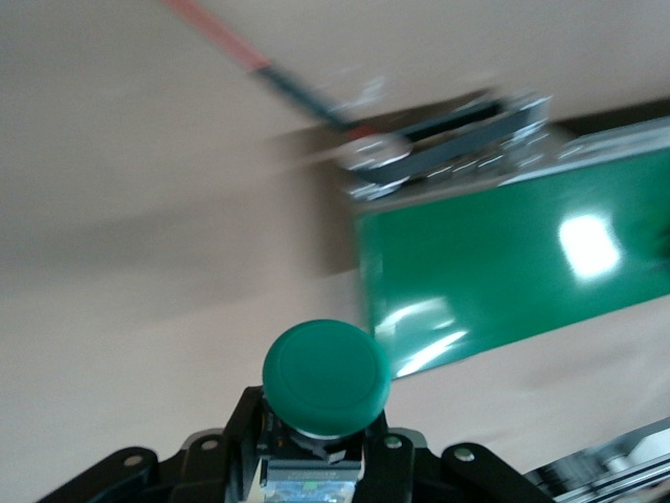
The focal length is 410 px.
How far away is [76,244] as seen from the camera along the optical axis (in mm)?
236

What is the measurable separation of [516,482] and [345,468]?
55mm

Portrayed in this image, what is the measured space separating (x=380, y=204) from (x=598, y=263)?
0.591 feet

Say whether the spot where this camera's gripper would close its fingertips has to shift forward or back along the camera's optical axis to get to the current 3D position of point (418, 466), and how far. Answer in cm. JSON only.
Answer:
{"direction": "back", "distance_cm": 5.3}

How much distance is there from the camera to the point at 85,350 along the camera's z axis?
286 mm

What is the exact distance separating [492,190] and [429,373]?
0.28 meters

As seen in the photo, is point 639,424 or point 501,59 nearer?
point 501,59

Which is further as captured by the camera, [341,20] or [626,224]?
[626,224]

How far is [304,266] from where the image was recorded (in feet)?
0.97

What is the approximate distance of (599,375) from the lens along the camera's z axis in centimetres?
58.5

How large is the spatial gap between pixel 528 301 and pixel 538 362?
0.880ft

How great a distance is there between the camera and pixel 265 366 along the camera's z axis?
12.0 centimetres

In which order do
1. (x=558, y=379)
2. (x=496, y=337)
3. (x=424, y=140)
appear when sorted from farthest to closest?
(x=558, y=379) > (x=496, y=337) > (x=424, y=140)

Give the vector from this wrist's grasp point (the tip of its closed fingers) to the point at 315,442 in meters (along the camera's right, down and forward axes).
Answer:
(0.003, -0.005, -0.039)

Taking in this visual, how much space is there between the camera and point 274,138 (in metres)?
0.23

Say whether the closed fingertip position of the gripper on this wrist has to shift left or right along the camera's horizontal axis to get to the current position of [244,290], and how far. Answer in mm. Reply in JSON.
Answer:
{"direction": "left", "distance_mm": 58}

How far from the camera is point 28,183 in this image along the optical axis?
209mm

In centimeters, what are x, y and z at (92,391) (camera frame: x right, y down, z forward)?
(-19.1, 10.5, 31.3)

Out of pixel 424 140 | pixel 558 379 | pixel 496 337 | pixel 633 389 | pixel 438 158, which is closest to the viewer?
pixel 438 158

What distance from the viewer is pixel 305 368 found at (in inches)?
4.63

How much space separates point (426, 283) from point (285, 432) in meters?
0.14

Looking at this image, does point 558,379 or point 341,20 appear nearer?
point 341,20

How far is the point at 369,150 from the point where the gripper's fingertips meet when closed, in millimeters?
116

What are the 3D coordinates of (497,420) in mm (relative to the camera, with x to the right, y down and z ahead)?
(229, 237, 580)

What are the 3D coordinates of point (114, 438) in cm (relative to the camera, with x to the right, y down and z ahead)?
(-19.8, 16.2, 35.6)

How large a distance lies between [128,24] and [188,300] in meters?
0.17

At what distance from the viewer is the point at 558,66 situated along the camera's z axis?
0.25 metres
